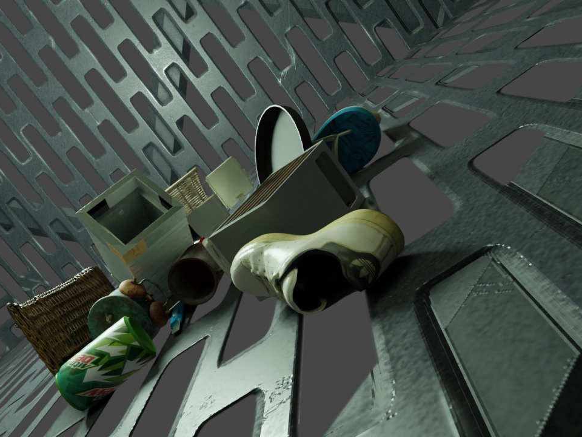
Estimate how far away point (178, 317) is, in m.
1.01
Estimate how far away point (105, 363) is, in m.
0.84
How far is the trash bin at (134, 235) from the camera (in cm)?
110.3
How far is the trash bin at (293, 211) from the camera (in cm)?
82.2
